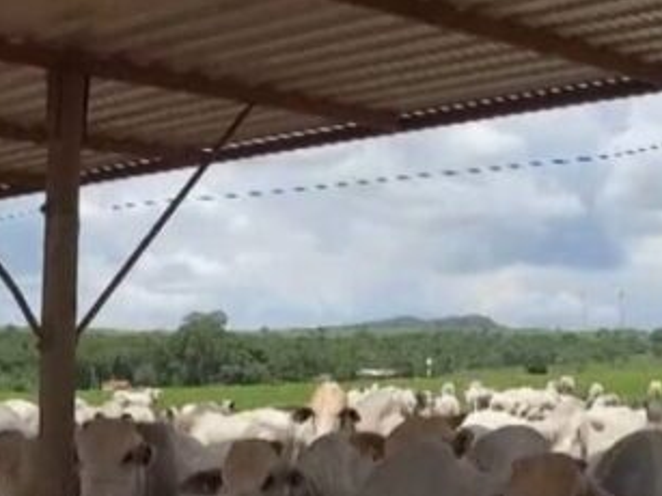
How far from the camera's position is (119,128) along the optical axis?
29.9 feet

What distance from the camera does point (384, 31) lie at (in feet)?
21.3

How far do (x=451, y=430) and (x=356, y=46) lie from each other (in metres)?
6.10

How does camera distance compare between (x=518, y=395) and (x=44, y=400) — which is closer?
(x=44, y=400)

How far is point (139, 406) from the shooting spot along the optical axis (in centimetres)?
2108

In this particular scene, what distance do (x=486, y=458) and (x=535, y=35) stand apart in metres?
3.26

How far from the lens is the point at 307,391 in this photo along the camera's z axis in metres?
45.2

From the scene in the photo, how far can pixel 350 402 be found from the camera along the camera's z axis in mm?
19513

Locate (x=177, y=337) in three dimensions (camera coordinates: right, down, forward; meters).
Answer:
(-7.34, 4.34, 77.09)

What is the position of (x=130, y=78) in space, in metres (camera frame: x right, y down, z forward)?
(-0.92, -0.78, 7.32)

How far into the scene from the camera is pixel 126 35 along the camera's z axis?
22.2 ft

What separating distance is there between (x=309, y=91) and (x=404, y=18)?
5.83 feet

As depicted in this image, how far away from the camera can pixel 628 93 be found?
723 centimetres

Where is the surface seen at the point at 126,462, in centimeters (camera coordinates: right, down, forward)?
(-114, 121, 900)

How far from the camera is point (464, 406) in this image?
24.3 m

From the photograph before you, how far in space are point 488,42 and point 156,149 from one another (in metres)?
3.62

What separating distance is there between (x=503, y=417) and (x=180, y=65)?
10055 millimetres

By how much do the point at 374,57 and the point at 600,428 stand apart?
888 centimetres

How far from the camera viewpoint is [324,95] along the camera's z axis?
7.89m
